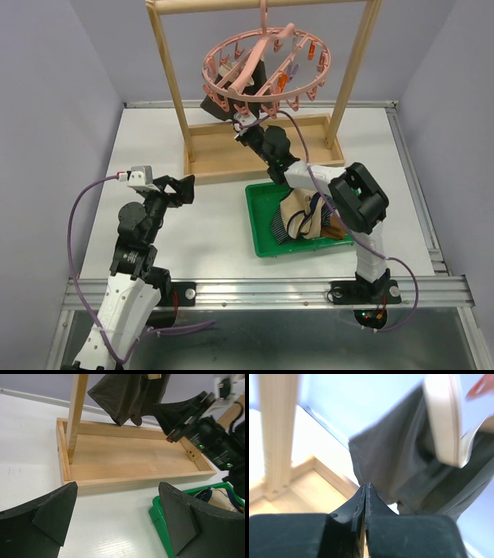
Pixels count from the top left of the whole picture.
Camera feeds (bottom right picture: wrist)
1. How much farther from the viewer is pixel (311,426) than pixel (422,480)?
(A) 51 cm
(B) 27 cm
(B)
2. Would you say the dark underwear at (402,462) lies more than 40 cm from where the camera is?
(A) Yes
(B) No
(B)
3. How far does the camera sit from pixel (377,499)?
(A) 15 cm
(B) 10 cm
(B)
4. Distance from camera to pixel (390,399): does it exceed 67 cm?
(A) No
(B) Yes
(A)
